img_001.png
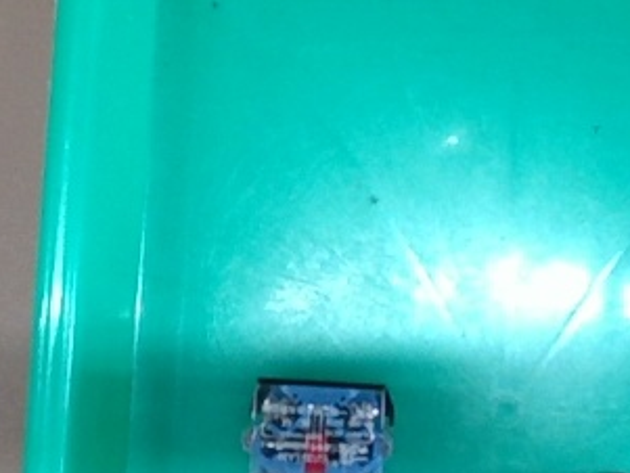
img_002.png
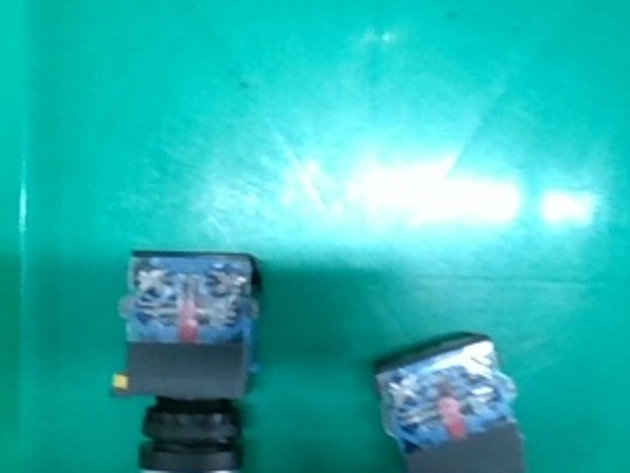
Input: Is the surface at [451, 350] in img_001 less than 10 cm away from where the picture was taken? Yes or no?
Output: no
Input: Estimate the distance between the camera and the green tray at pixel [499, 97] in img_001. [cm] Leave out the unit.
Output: 23.2
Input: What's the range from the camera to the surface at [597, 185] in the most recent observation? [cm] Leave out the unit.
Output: 24.5
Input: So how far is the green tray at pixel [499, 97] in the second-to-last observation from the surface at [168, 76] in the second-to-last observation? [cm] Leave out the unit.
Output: 9.6
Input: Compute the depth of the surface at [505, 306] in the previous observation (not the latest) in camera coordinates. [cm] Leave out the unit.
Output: 22.4
